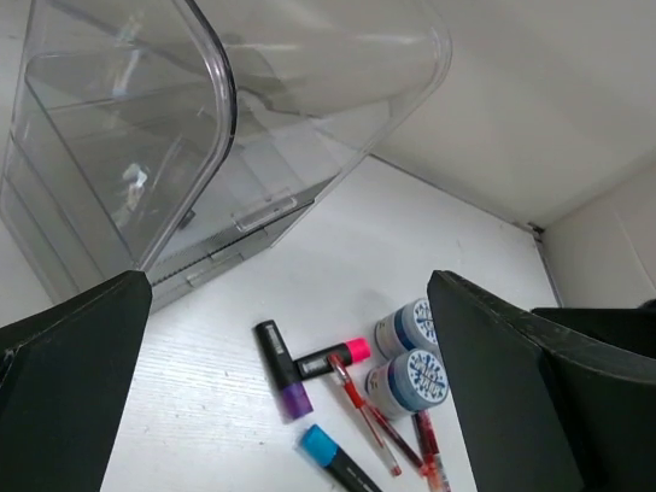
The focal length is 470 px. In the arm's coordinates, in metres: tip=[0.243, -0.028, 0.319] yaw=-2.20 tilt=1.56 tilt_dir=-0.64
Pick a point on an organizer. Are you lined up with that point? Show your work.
Organizer: pixel (158, 113)
Spot straight below the gripper: (81, 465)
Gap right in the picture ≈ -0.045 m, after correcting for the viewing angle (in raw pixels, the point is right of the landing spot)
Gap up in the picture ≈ 0.109 m
Picture right, in the arm's axes = (cos(yaw), sin(yaw)) = (cos(-2.20), sin(-2.20)) = (-0.589, -0.808)
Picture up, in the arm's axes = (-sin(yaw), cos(yaw)) = (0.808, -0.589)
Move = gap right × picture right + gap up × picture up = -0.045 × (-0.589, -0.808) + 0.109 × (0.808, -0.589) = (0.115, -0.028) m
New position = tip + move = (0.243, -0.028) + (0.115, -0.028) = (0.358, -0.056) m
Length of the move = √(0.115² + (-0.028)²) = 0.118 m
Lined up (within 0.02 m)? 0.118 ≥ 0.02, so no
